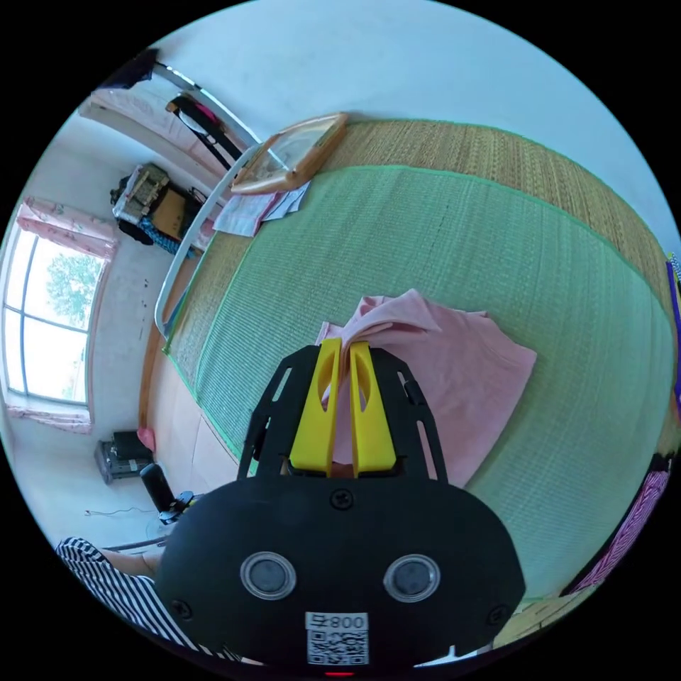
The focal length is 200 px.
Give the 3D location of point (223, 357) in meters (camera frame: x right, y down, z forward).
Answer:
(-0.407, 0.033, 0.597)

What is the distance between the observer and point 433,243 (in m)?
0.374

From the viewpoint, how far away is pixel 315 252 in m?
0.503

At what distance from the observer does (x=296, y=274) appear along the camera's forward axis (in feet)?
1.691

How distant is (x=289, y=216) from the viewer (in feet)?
1.892

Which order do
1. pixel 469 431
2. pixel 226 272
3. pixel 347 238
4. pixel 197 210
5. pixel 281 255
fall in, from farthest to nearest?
pixel 197 210 > pixel 226 272 > pixel 281 255 > pixel 347 238 > pixel 469 431

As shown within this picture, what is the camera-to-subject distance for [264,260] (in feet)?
1.929

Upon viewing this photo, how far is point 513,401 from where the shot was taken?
0.871 feet

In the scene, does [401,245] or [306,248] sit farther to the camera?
[306,248]

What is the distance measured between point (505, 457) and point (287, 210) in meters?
0.893

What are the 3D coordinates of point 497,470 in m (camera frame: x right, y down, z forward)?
(0.277, 0.222, 0.253)

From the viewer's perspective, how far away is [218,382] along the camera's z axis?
587mm

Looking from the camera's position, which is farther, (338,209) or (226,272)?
(226,272)

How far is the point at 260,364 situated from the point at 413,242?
49.1 centimetres

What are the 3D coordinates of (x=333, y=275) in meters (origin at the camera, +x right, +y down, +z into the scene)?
(-0.028, -0.174, 0.467)

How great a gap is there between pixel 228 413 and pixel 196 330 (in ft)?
1.338

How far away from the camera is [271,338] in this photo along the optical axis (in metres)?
0.515

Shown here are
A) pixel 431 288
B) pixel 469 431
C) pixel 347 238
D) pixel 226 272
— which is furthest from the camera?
pixel 226 272

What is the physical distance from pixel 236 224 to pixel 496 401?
1.055 metres

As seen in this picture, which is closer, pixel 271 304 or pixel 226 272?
pixel 271 304

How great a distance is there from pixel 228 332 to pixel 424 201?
2.287ft

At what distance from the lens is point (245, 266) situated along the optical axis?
626 millimetres

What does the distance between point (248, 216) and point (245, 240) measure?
0.122 metres
